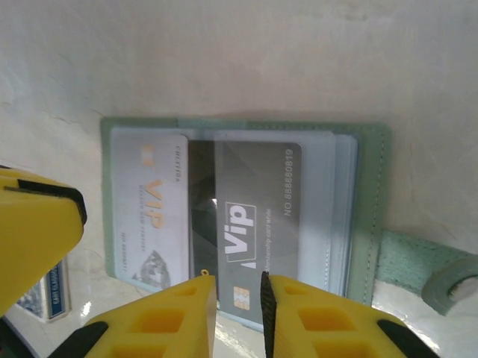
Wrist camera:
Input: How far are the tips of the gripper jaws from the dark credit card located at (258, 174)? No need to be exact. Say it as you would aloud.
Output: two inches
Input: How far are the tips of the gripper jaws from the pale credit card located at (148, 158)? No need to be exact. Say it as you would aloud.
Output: four inches
